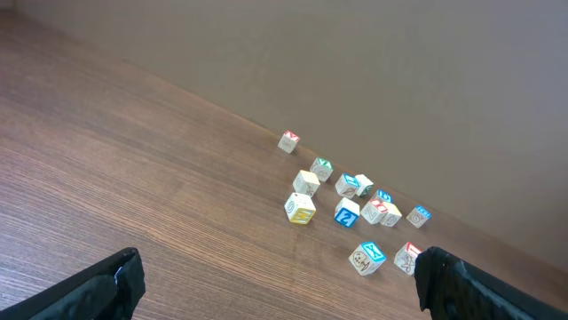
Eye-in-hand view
Prompt: How wide does the hand have to open to take the blue-faced cube at column 367, row 257? Roughly is fine.
Response: About 4 centimeters, judging by the image.

